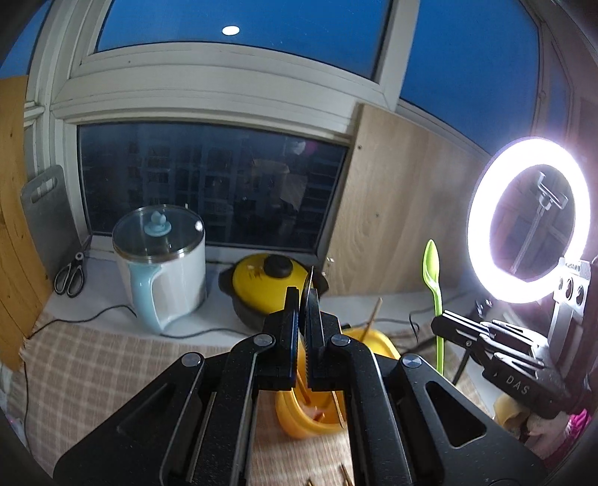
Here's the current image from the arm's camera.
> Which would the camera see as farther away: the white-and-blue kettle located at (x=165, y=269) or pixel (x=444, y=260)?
Pixel (x=444, y=260), I'd say.
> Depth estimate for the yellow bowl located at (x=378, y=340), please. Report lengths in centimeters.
Approximately 26.2 cm.
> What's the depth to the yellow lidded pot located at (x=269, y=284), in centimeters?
Estimated at 36.3 cm.
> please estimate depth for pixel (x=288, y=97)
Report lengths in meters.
About 0.338 m.
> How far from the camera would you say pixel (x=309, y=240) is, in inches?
About 22.9 in from the camera.
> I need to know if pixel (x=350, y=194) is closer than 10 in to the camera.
No.
